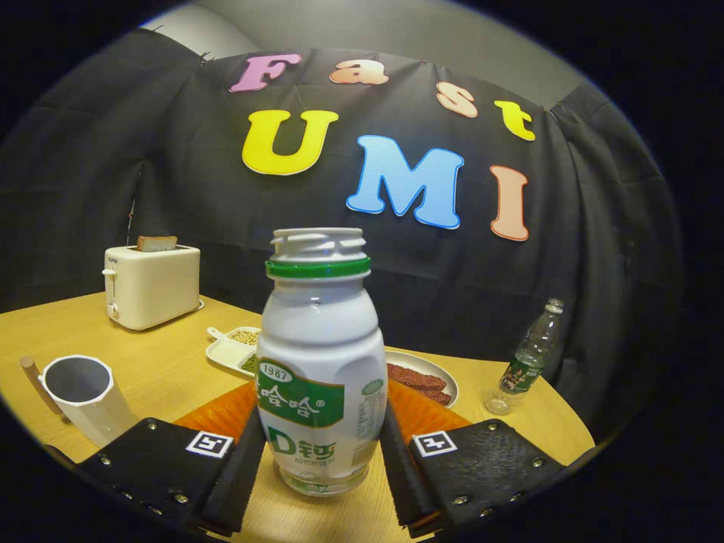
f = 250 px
Which lies at a shorter distance from the camera: the toaster seen at (151, 285) or the tabletop seen at (154, 369)? Answer: the tabletop
How far away does the orange coaster seen at (219, 413) sit from the point where this was shot? Answer: 3.2 inches
Distance, the toaster seen at (151, 285) to the tabletop seen at (154, 369)? Answer: 8.6 inches
how far away is the spot at pixel (388, 281) from the camera in this shot Answer: 29.9 inches
How far is the spot at pixel (271, 220) located from the orange coaster seen at (219, 413)? Answer: 29.8 inches
Checking: how far is the spot at pixel (323, 130) from my camera right now? Answer: 28.5 inches
